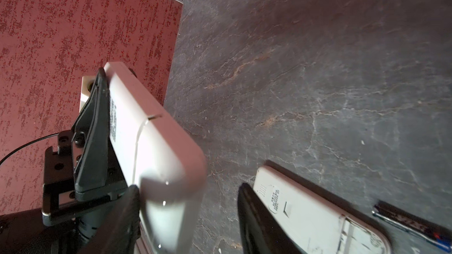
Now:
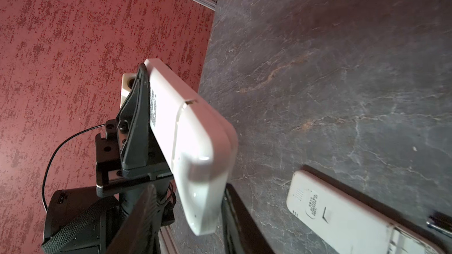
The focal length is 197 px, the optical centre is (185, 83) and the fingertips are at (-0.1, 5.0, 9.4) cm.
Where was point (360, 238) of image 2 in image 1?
[316, 229]
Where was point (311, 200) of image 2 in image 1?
[273, 195]
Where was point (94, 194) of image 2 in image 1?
[40, 223]
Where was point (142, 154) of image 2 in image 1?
[100, 173]
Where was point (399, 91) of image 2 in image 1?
[350, 88]
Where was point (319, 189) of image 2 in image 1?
[281, 184]
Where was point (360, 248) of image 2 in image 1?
[316, 240]
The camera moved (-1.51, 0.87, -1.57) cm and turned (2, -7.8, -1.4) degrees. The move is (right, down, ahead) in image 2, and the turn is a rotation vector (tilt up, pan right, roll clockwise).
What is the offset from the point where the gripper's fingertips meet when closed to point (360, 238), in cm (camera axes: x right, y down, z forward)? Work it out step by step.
Same point in image 1: (316, 229)
Lens distortion: small
With the camera's turn undone = (316, 229) rotated by (-2, 7.8, 1.4) degrees = (359, 261)
Disparity in y = 261 - 238 = 23 px
Pixels from centre = 261 - 83 = 178 px
Depth = (focal length * move down - pixels from centre * move ahead) / disparity = (197 * 0.87 - 178 * (-1.57)) / 23 = (171.39 - (-279.46)) / 23 = 450.85 / 23 = 19.6 cm
Right of the camera: about 17.5 cm
Down from the camera: about 14.5 cm
Offset = (right, down, depth) - fingertips = (17.5, 14.5, 19.6) - (-0.1, 5.0, 9.4) = (17.6, 9.5, 10.2) cm
Is that point where the fingertips would close? no
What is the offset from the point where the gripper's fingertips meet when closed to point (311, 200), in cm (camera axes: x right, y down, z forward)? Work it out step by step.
Same point in image 1: (273, 195)
Lens distortion: small
With the camera's turn undone = (273, 195) rotated by (-2, 7.8, 1.4) degrees = (307, 216)
Disparity in y = 216 - 200 = 16 px
Pixels from centre = 216 - 83 = 133 px
Depth = (focal length * move down - pixels from centre * move ahead) / disparity = (197 * 0.87 - 133 * (-1.57)) / 16 = (171.39 - (-208.81)) / 16 = 380.2 / 16 = 23.8 cm
Right of the camera: about 15.3 cm
Down from the camera: about 13.3 cm
Offset = (right, down, depth) - fingertips = (15.3, 13.3, 23.8) - (-0.1, 5.0, 9.4) = (15.4, 8.3, 14.4) cm
Is that point where the fingertips would close? no
